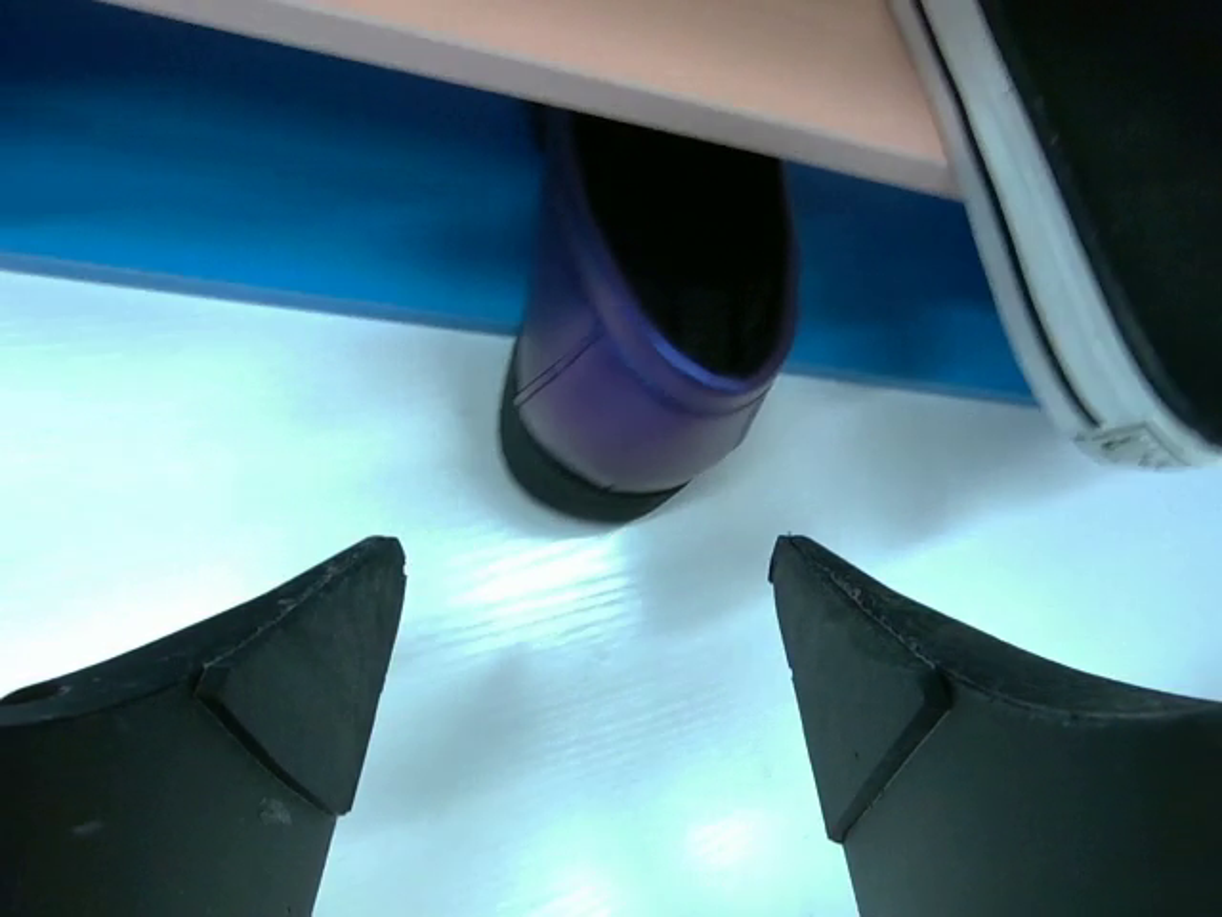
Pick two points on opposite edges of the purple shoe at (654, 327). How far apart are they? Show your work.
Physical size ≈ 7.6 cm
Opposite edges: (528, 308), (788, 349)
Size in the image = √((788 - 528)² + (349 - 308)²) = 263 px
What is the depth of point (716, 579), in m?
0.30
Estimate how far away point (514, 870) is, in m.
0.25
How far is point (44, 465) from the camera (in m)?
0.23
